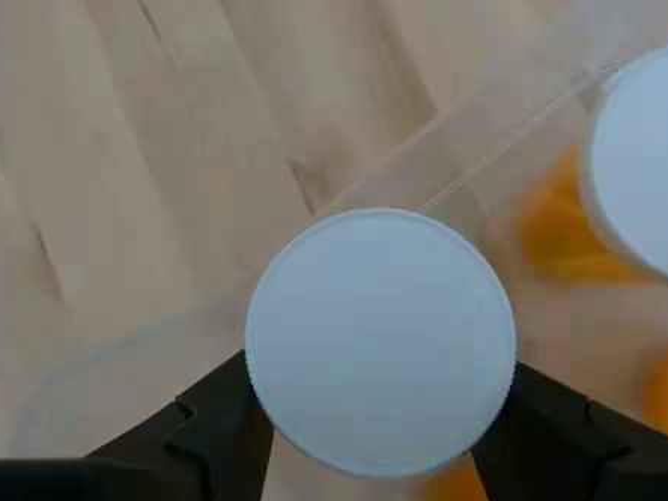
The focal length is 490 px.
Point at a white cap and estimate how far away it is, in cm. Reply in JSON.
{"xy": [381, 337], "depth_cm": 8.0}
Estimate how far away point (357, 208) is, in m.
0.161
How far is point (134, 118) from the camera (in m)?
0.175
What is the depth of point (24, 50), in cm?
18.2
